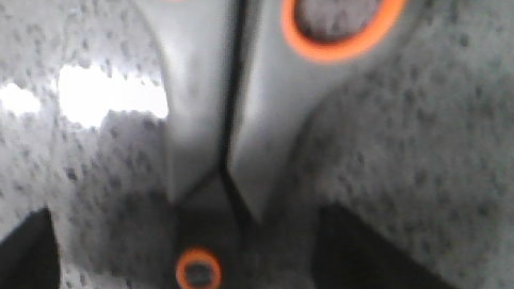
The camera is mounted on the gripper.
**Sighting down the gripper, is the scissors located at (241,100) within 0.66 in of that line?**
no

